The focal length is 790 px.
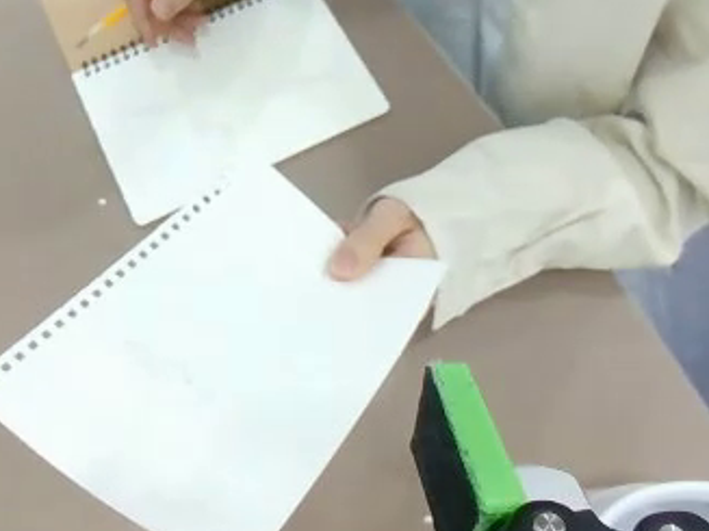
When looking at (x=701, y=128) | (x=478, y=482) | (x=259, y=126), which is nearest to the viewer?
(x=478, y=482)

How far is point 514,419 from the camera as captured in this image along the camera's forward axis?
52.9 centimetres

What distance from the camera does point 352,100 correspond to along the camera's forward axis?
585mm

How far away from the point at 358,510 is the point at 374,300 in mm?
177

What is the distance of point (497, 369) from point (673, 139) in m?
0.20

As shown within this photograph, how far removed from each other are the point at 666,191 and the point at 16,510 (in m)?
0.50

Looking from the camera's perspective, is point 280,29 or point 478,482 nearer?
point 478,482

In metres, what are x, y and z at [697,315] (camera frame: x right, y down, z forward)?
(0.695, 0.109, 1.496)

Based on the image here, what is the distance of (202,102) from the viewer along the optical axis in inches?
22.70

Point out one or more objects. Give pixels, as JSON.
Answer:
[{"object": "paper", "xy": [209, 369]}]

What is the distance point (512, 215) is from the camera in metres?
0.49

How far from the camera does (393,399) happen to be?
0.53m

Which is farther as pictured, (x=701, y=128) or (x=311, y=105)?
(x=311, y=105)

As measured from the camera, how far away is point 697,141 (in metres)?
0.49

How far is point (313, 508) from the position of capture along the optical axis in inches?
19.81

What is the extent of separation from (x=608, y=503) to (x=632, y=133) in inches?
10.22

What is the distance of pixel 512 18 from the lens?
1.909 ft

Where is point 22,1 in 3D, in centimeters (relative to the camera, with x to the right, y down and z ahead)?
(-27.7, -22.2, 59.5)
